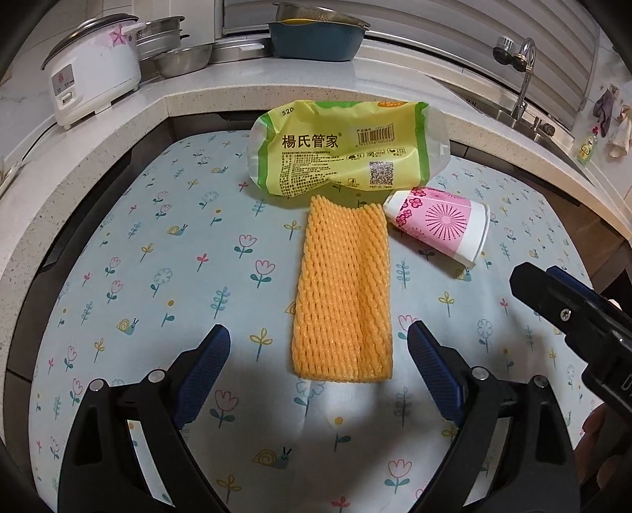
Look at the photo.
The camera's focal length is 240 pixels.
- Tell me by how much the surface at (182, 99) is farther from the camera than the surface at (157, 328).
A: 11.5 inches
B: 5.4 inches
- B
- I'd like the distance from the camera to the flowered tablecloth at (158, 253).
A: 12.3 inches
B: 7.0 inches
- B
- Which one is closer up, the surface at (390, 412) or the surface at (427, 170)?
A: the surface at (390, 412)
B: the surface at (427, 170)
- A
- Along the viewing direction, how far away is the yellow-green plastic bag at (344, 154)?
A: 7.5 inches
B: 4.8 inches
C: 2.0 inches
D: 3.1 inches
- A
- Which object, the surface at (487, 156) or the surface at (442, 146), has more distance to the camera?
A: the surface at (487, 156)
B: the surface at (442, 146)
- A
- Looking at this photo, what's the depth of the surface at (382, 133)?
A: 6.9 inches
B: 15.0 inches
- A
- I want to know how far the flowered tablecloth at (158, 253) is from the yellow-green plastic bag at (344, 154).
A: 7.1 inches
B: 4.4 inches
C: 11.5 inches
D: 2.7 inches
- A
